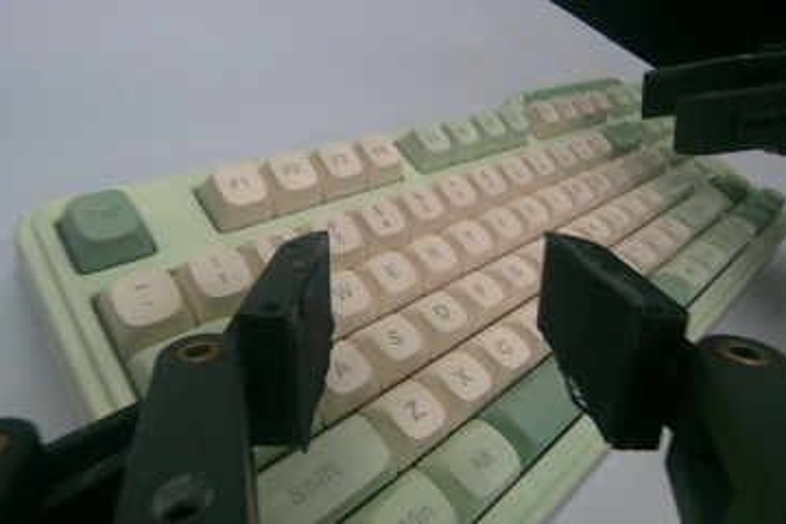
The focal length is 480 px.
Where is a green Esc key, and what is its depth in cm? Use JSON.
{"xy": [108, 239], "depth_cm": 11.8}
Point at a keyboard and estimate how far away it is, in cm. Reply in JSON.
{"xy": [457, 442], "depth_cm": 11.8}
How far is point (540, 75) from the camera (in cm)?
38.5
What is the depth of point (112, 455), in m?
0.067
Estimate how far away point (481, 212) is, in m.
0.186
